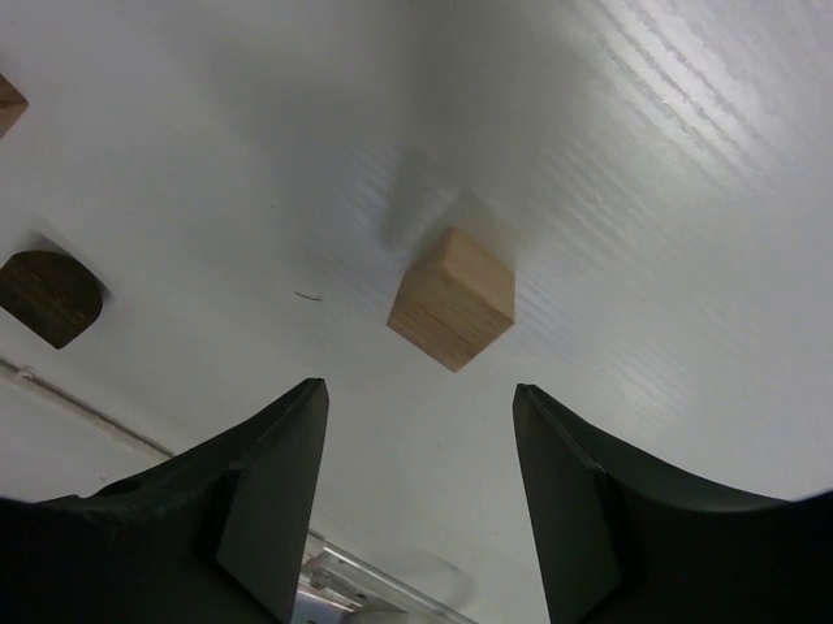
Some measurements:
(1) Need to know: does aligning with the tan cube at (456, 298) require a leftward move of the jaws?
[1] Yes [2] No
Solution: [2] No
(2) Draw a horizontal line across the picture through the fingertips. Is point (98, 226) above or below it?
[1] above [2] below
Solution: [1] above
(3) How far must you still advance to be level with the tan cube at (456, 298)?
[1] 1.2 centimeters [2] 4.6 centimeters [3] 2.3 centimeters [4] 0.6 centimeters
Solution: [3] 2.3 centimeters
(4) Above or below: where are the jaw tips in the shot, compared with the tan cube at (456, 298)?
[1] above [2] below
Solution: [2] below
